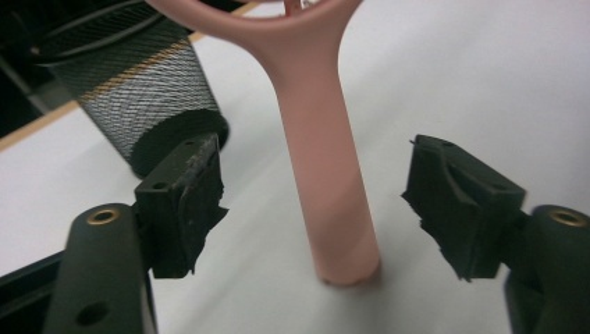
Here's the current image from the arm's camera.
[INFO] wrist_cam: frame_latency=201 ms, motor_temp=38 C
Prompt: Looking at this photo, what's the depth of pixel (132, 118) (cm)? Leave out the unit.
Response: 18.9

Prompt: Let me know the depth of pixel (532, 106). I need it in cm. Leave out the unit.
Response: 19.8

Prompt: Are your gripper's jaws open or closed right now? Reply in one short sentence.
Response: My gripper's jaws are open.

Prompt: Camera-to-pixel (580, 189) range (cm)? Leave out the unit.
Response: 14.8

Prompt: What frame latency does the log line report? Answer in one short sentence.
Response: The log line reports a frame latency of 201 ms.

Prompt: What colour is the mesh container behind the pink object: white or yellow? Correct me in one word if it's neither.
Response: Black

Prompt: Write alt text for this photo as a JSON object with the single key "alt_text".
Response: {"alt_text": "A pink handle between two dark gripper jaws above a white surface, with a mesh container in the background."}

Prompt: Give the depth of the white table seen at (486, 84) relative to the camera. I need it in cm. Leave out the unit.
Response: 22.5

